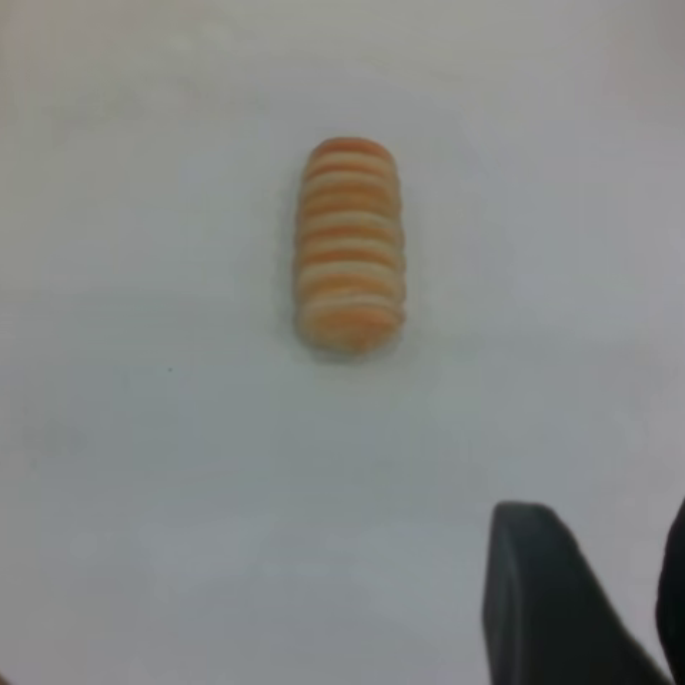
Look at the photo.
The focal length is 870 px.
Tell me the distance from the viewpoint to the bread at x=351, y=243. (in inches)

18.9

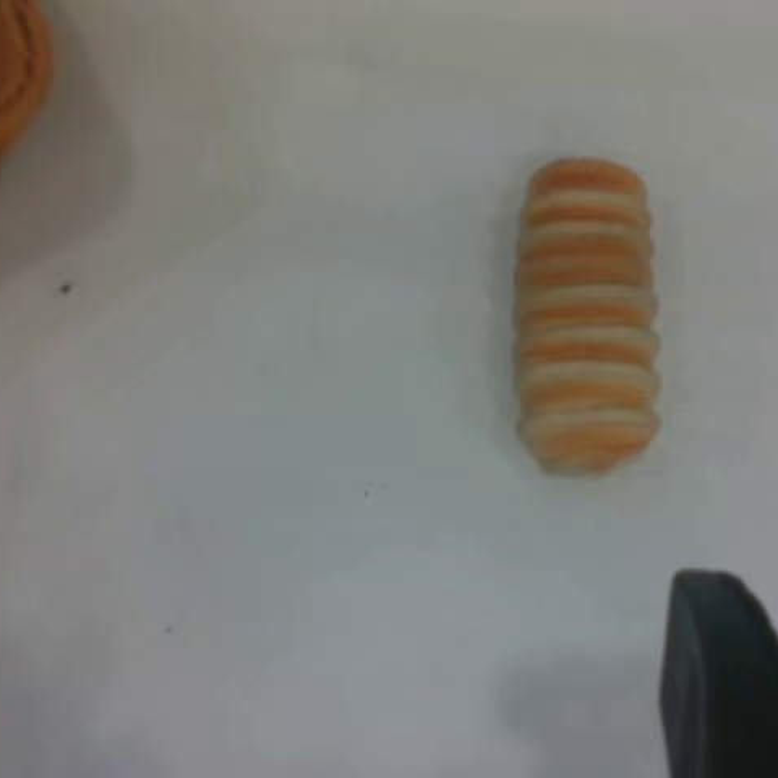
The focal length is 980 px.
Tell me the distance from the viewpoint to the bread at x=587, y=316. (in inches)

16.7

